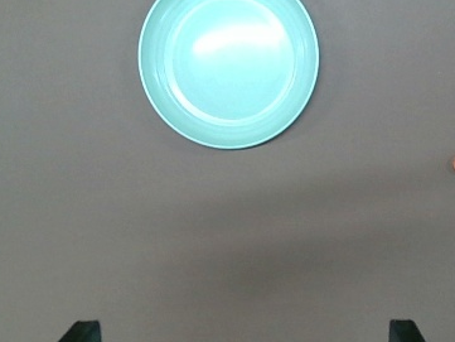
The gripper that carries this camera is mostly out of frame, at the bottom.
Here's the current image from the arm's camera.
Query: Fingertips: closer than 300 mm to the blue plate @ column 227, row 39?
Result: No.
